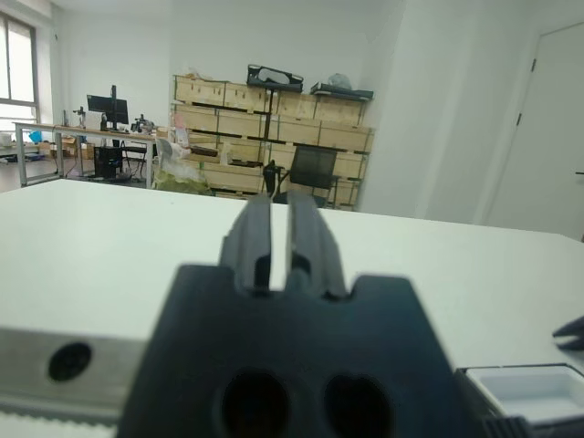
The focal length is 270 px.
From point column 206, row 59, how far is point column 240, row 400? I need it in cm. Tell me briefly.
Around 337cm, point to point.
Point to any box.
column 534, row 392
